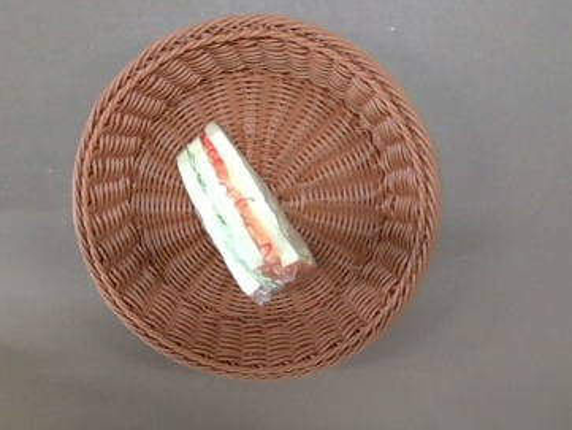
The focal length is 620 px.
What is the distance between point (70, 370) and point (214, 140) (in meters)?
0.272

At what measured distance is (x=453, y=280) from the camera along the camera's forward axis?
0.556m

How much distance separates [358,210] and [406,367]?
159 millimetres

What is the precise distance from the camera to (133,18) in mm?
525

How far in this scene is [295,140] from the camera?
0.522 meters

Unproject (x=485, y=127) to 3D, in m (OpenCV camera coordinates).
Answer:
(0.171, -0.074, 0.533)

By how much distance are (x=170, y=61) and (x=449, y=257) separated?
11.50 inches

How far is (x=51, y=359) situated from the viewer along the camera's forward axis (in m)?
0.579

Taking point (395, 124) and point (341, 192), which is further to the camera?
point (341, 192)

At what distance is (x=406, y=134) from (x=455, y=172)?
8.7cm

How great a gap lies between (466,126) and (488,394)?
25.2 centimetres

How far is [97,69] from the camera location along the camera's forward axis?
1.747 feet

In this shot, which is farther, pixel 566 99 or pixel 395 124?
pixel 566 99

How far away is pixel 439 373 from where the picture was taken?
1.877ft

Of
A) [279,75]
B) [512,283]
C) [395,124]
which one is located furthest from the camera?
[512,283]

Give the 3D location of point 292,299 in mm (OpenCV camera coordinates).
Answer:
(6, 77, 554)

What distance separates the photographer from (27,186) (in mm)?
551

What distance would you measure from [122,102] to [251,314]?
8.39 inches

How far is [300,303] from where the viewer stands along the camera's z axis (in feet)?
1.815

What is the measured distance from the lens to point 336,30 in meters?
0.522

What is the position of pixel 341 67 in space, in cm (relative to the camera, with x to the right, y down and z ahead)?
(4.2, -11.1, 47.7)

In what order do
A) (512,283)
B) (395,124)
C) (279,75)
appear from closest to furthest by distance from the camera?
(395,124)
(279,75)
(512,283)

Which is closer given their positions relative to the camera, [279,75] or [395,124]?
[395,124]
